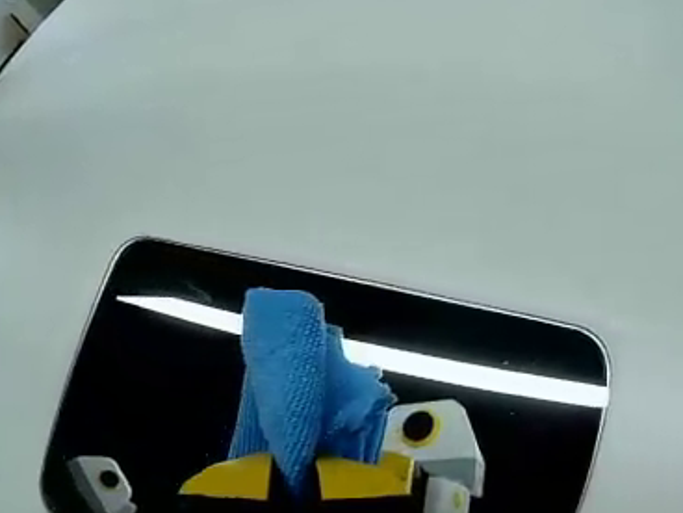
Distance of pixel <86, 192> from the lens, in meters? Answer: about 0.22 meters
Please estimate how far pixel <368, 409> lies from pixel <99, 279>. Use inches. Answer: about 7 inches
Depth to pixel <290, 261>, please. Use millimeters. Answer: about 166 millimeters
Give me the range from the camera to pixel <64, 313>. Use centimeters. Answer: about 18 centimeters
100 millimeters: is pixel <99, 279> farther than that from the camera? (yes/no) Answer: yes
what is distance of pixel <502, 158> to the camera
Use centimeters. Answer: about 17 centimeters
